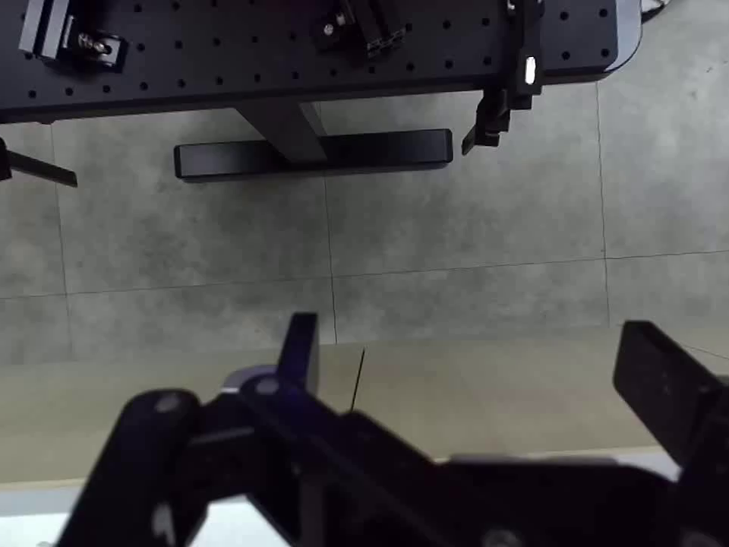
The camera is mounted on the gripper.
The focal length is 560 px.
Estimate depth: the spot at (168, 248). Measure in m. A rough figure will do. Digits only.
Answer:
1.24
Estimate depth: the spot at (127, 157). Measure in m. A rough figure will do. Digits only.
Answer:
1.23
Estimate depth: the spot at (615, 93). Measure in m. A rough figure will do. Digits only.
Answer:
1.20
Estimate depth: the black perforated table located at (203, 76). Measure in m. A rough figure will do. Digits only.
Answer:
0.46
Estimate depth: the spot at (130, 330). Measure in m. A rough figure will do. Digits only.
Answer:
1.26
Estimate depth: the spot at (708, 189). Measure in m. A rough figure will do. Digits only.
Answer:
1.20
